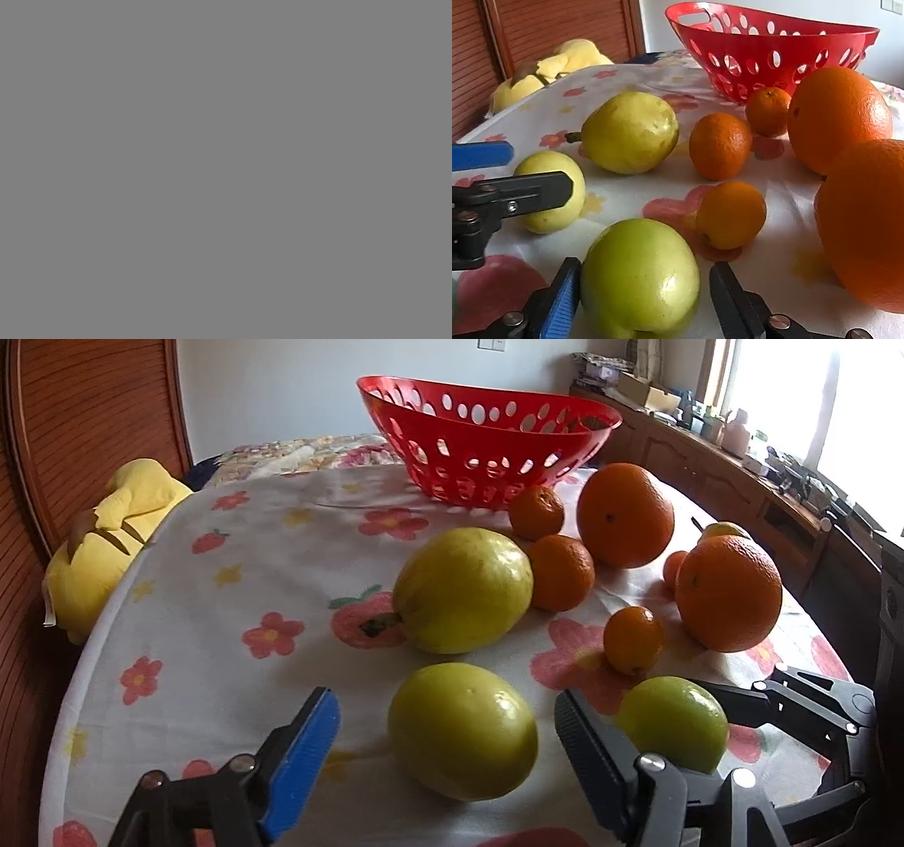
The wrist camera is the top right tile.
Ignore everything else; how wide is the green apple near 640,282? Tell me briefly.

The green apple near 640,282 is roughly 0.047m across.

